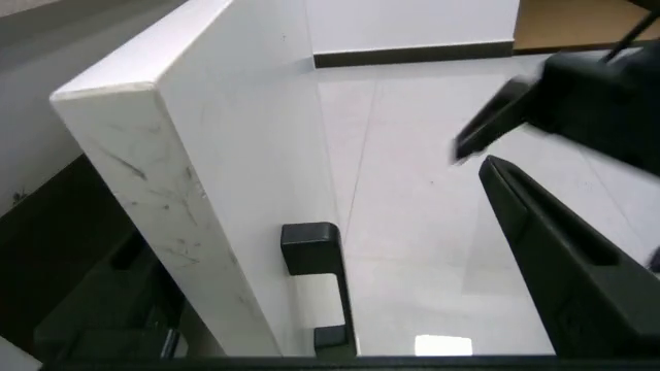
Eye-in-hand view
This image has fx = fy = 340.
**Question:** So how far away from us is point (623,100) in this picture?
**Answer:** 168 millimeters

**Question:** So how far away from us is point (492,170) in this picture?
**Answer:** 119 millimeters

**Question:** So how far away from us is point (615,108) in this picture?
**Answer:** 171 millimeters

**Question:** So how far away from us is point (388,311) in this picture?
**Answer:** 764 millimeters

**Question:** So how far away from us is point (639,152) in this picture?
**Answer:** 171 millimeters

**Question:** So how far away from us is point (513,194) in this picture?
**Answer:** 106 millimeters

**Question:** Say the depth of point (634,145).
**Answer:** 171 millimeters

